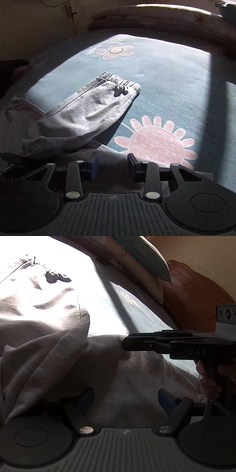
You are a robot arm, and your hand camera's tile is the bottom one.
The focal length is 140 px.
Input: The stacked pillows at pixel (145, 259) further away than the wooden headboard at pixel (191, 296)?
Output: Nope
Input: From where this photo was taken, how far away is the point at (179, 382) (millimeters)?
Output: Estimated at 344 millimeters.
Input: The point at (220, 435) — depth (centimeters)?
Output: The point at (220, 435) sits about 4.3 centimeters away.
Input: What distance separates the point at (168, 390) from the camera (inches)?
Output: About 11.0 inches from the camera.
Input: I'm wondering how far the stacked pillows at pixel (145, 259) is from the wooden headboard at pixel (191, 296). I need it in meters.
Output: About 0.588 meters.
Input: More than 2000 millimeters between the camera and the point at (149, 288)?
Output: Nope
